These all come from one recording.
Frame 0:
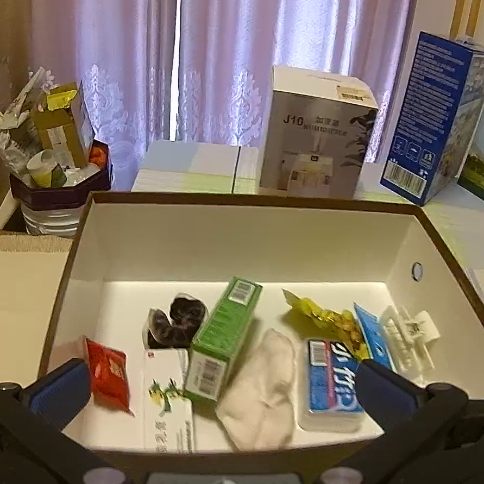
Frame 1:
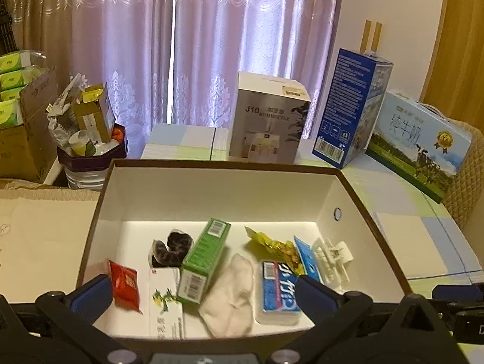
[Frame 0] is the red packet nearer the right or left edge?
Left
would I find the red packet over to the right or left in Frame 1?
Left
